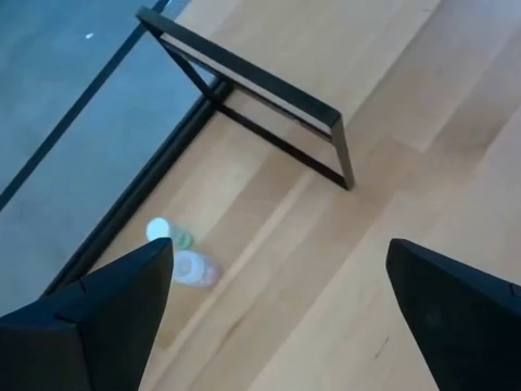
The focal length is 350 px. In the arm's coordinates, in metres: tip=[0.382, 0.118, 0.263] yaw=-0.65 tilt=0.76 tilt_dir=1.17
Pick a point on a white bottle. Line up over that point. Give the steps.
White bottle: pixel (197, 272)
Where the gripper would land: (322, 315)
Offset right in the image ~ -0.118 m
Offset up in the image ~ 0.041 m
Image right, in the arm's axes = (cos(yaw), sin(yaw)) = (cos(-0.65), sin(-0.65)) = (0.796, -0.605)
Image up, in the arm's axes = (-sin(yaw), cos(yaw)) = (0.605, 0.796)
Move = offset right * image right + offset up * image up = -0.118 * (0.796, -0.605) + 0.041 * (0.605, 0.796) = (-0.069, 0.104) m
Target = tip + move = (0.382, 0.118) + (-0.069, 0.104) = (0.313, 0.222) m
Length of the move = sqrt((-0.069)**2 + 0.104**2) = 0.125 m
Lined up before the move (within 0.02 m)? 0.125 >= 0.02, so no
